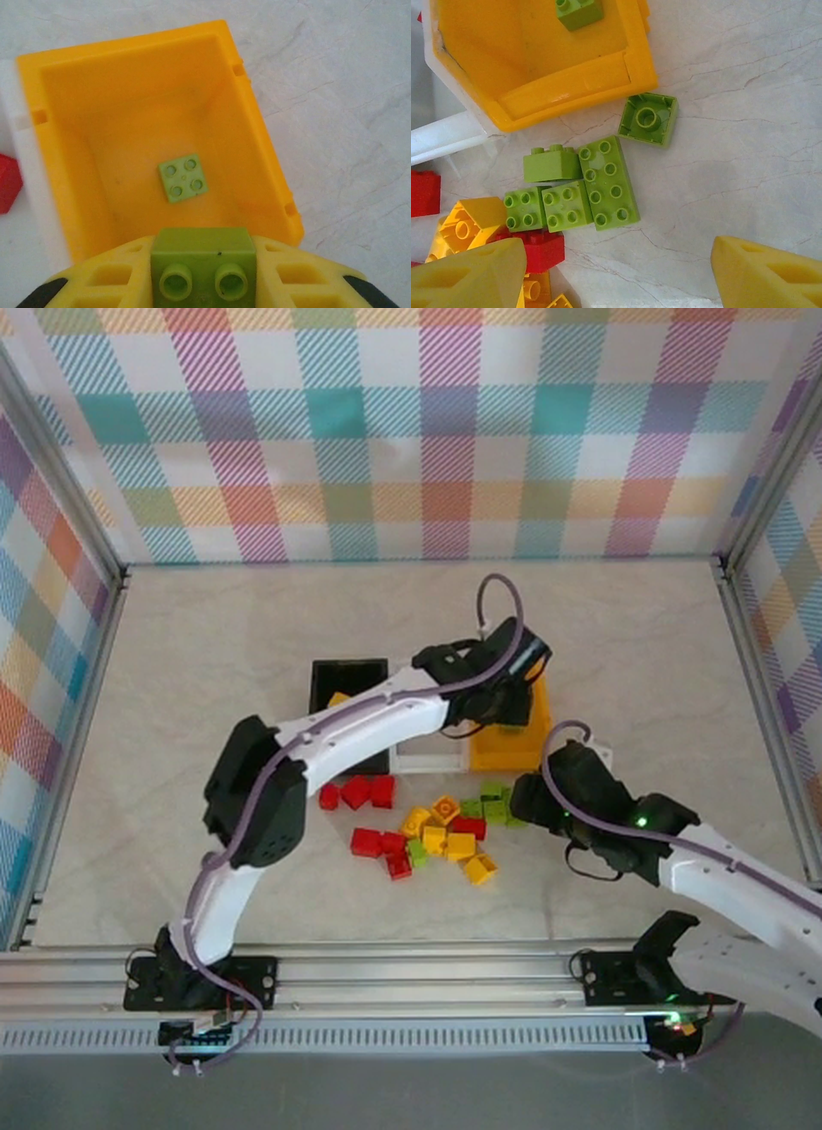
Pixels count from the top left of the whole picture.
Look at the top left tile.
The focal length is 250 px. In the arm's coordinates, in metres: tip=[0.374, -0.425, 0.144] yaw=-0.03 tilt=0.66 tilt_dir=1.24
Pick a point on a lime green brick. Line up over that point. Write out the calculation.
Lime green brick: at (202, 247)
Where the gripper would land: (204, 250)
Offset right in the image ≈ -0.004 m
Offset up in the image ≈ 0.004 m
Image right, in the arm's axes = (cos(yaw), sin(yaw)) = (cos(-0.03), sin(-0.03)) = (1.000, -0.030)
Image up, in the arm's axes = (-sin(yaw), cos(yaw)) = (0.030, 1.000)
Move = offset right × image right + offset up × image up = -0.004 × (1.000, -0.030) + 0.004 × (0.030, 1.000) = (-0.004, 0.004) m
Target = tip + move = (0.374, -0.425) + (-0.004, 0.004) = (0.370, -0.421) m
Distance to move = √((-0.004)² + 0.004²) = 0.006 m
Lined up already (within 0.02 m)? 0.006 < 0.02, so yes
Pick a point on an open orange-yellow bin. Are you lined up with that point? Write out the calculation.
Open orange-yellow bin: at (257, 121)
Where the gripper would land: (204, 250)
Offset right in the image ≈ 0.042 m
Offset up in the image ≈ 0.063 m
Image right, in the arm's axes = (cos(yaw), sin(yaw)) = (cos(-0.03), sin(-0.03)) = (1.000, -0.030)
Image up, in the arm's axes = (-sin(yaw), cos(yaw)) = (0.030, 1.000)
Move = offset right × image right + offset up × image up = 0.042 × (1.000, -0.030) + 0.063 × (0.030, 1.000) = (0.044, 0.062) m
Target = tip + move = (0.374, -0.425) + (0.044, 0.062) = (0.418, -0.363) m
Distance to move = √(0.044² + 0.062²) = 0.076 m
Lined up (within 0.02 m)? 0.076 ≥ 0.02, so no
